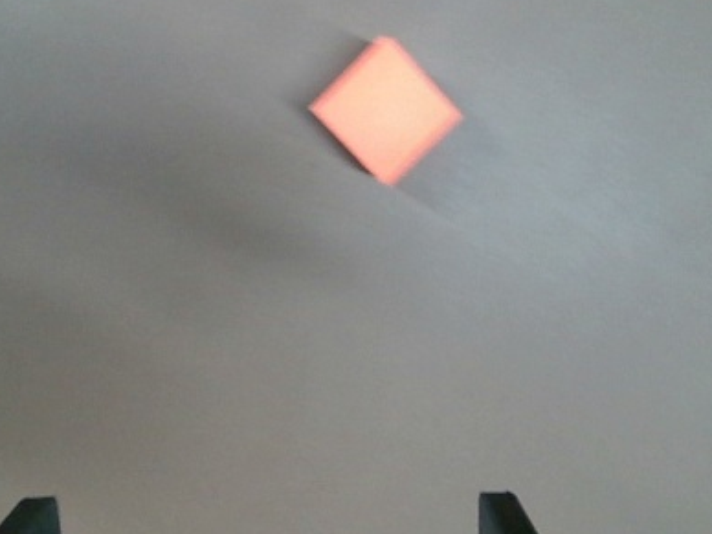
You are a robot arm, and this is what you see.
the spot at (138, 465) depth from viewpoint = 20.1 in
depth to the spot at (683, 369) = 19.5 in
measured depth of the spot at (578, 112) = 18.3 in
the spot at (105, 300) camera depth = 19.3 in
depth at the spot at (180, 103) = 18.4 in
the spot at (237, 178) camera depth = 18.7 in
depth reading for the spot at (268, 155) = 18.6 in
